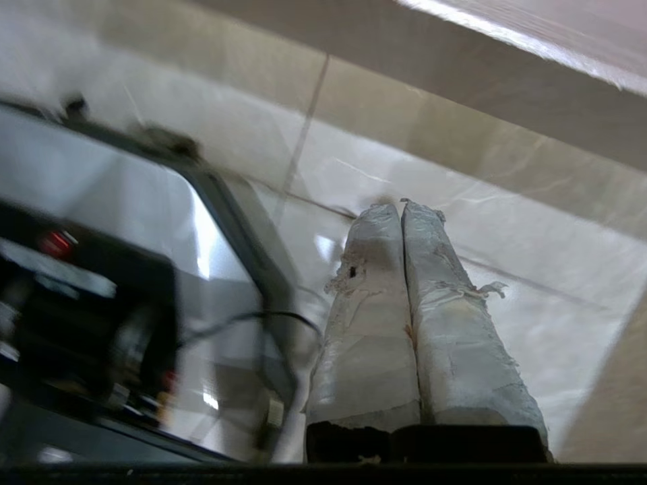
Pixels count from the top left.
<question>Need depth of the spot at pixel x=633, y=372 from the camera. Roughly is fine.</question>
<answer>54 cm, roughly.</answer>
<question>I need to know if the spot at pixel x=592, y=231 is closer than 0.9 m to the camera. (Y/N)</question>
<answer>Y</answer>
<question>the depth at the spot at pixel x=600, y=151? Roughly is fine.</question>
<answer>It's roughly 51 cm from the lens.</answer>
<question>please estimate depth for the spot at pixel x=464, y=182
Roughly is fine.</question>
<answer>56 cm.</answer>
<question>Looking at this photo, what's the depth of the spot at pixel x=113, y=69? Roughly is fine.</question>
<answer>Depth: 61 cm.</answer>
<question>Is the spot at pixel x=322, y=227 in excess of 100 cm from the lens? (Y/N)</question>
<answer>N</answer>
